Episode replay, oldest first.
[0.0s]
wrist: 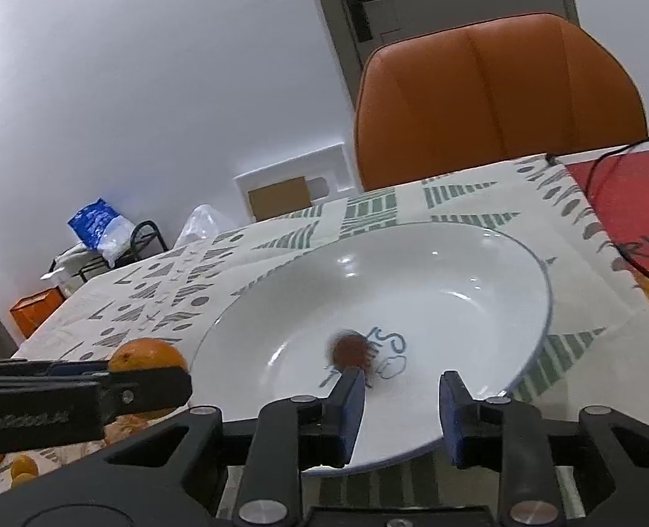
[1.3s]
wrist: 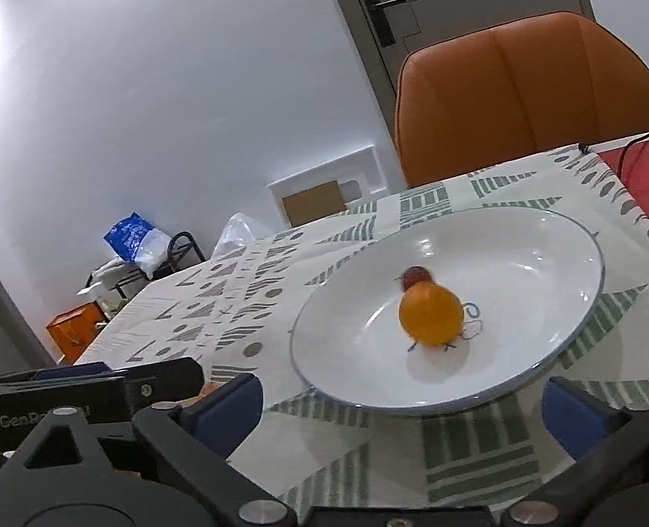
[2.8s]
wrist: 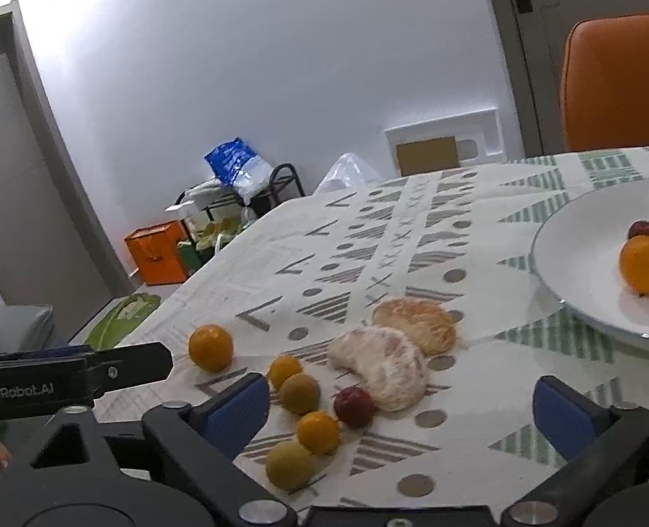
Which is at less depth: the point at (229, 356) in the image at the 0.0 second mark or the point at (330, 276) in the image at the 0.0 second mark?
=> The point at (229, 356) in the image at the 0.0 second mark.
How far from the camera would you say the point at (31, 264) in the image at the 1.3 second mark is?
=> 2445 mm.
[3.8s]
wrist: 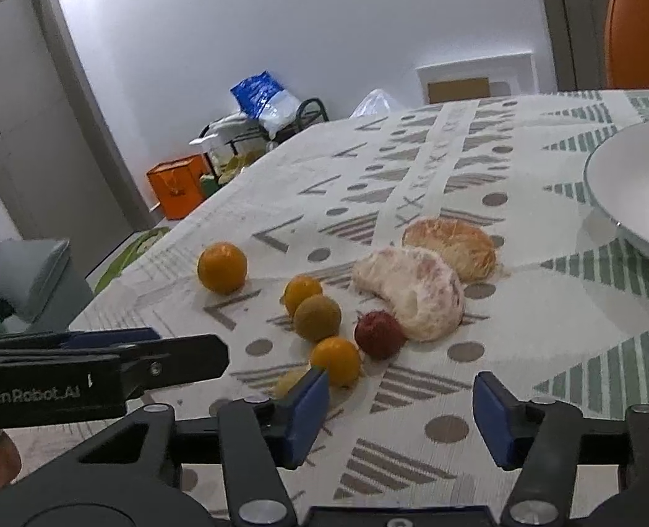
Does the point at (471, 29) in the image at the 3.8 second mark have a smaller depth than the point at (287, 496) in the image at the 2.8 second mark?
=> No.
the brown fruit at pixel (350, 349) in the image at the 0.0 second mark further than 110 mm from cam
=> Yes.
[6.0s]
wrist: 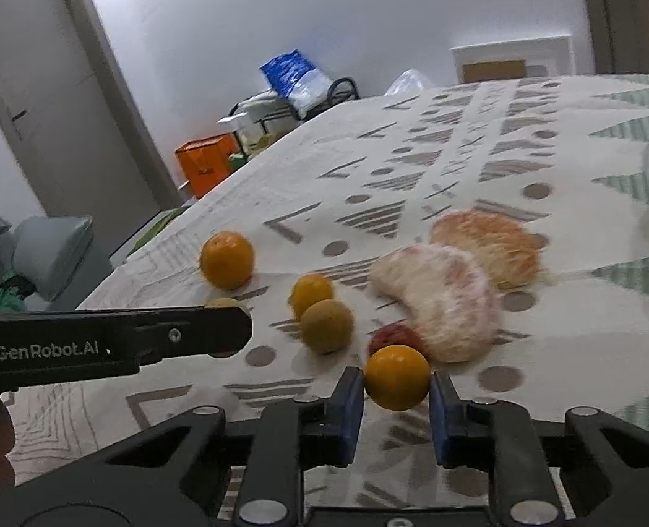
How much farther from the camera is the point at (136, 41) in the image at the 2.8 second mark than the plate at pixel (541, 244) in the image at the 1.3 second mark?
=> 1794 mm.
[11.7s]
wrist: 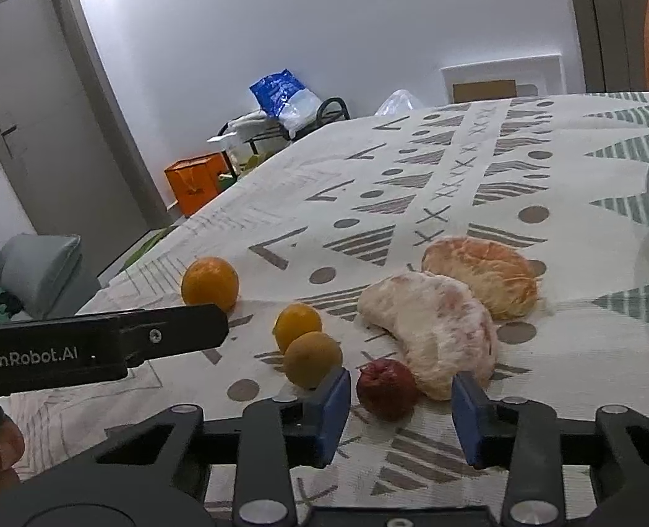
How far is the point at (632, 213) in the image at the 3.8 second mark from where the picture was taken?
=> 237 mm.
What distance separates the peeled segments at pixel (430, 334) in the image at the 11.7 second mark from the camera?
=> 197 mm.
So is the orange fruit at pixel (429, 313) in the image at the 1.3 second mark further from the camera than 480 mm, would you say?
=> No.
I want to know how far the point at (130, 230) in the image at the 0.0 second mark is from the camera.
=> 1971 mm.
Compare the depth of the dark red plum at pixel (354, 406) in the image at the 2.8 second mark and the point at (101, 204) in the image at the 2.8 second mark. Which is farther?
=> The point at (101, 204) in the image at the 2.8 second mark.
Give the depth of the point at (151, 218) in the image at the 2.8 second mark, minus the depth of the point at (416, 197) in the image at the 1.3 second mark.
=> 2145 mm.
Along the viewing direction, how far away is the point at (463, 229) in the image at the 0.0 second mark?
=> 291 mm.
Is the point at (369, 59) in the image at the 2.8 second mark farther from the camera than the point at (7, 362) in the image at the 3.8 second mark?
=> Yes.
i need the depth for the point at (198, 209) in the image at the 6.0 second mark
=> 470 mm.
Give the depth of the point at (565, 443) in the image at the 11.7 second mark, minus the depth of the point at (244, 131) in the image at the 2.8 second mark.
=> -2053 mm.
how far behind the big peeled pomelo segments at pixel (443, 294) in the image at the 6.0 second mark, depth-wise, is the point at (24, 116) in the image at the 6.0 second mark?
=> 1861 mm.
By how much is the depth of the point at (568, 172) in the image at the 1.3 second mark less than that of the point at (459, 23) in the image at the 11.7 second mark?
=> 1089 mm.
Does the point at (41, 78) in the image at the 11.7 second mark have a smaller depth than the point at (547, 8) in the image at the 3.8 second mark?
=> No.
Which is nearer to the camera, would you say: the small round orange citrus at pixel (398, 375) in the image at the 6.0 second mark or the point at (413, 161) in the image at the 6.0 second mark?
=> The small round orange citrus at pixel (398, 375) in the image at the 6.0 second mark.
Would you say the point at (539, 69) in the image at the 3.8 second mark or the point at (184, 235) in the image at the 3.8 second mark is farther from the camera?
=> The point at (539, 69) in the image at the 3.8 second mark.
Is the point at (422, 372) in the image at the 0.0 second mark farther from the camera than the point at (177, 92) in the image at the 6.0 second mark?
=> No.
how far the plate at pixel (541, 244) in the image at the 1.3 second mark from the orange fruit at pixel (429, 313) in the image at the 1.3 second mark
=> 100 mm.
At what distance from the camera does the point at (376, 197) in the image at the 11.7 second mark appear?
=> 350 mm.
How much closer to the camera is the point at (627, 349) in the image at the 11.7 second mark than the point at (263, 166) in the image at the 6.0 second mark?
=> 346 mm.
